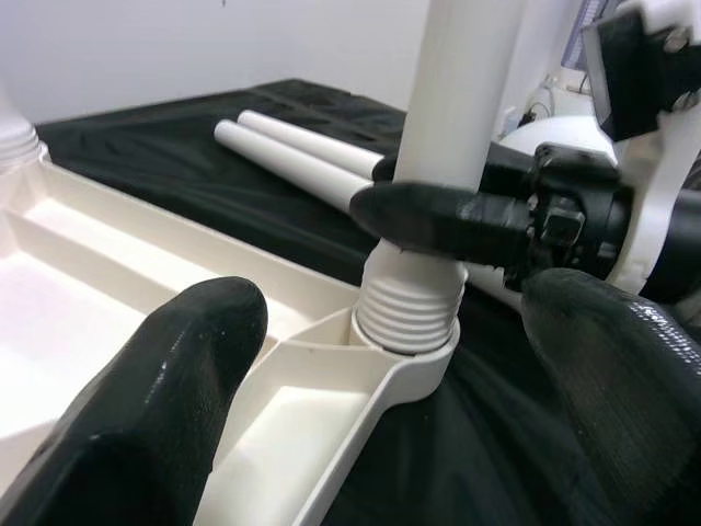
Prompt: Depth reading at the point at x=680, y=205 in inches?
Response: Roughly 6.2 inches

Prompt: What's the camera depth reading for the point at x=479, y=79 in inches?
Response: Roughly 6.2 inches

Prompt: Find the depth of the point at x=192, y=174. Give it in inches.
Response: Roughly 14.7 inches

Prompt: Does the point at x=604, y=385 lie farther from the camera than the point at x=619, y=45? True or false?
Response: False

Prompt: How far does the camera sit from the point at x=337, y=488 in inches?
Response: Roughly 7.1 inches

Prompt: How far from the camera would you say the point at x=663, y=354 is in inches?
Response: Roughly 2.5 inches

